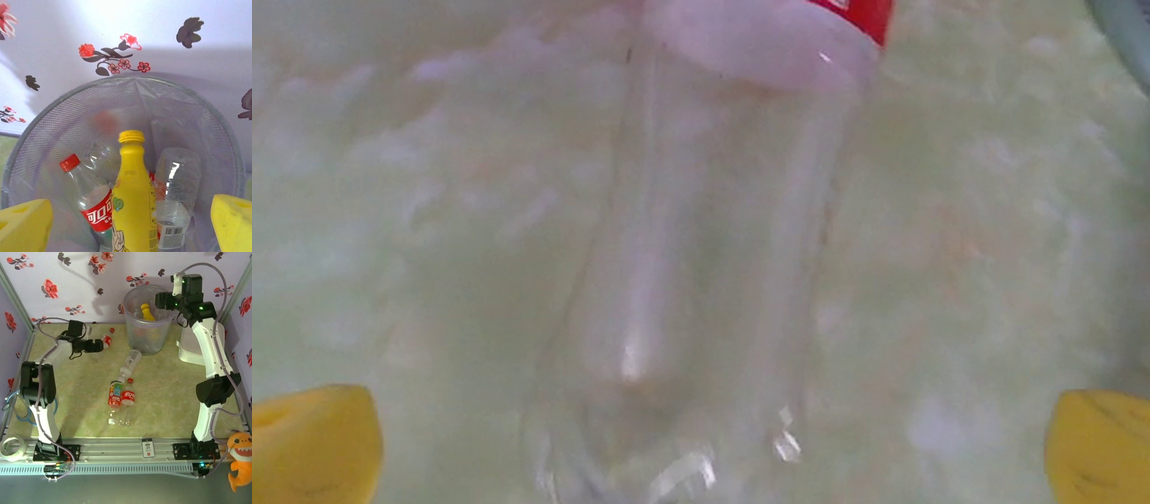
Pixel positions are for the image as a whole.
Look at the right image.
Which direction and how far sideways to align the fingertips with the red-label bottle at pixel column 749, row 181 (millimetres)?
right by 10
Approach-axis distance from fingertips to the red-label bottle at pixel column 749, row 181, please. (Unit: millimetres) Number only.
108
